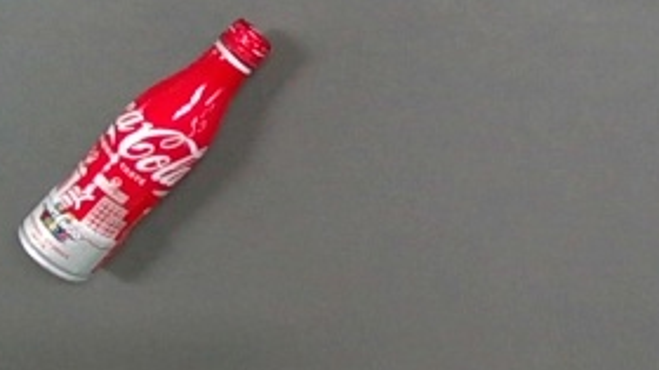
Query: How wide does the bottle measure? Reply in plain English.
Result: 4.8 cm or so.
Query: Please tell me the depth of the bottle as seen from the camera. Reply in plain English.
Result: It's 51.8 cm away.
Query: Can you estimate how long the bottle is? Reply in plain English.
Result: I'd guess 18.7 cm.
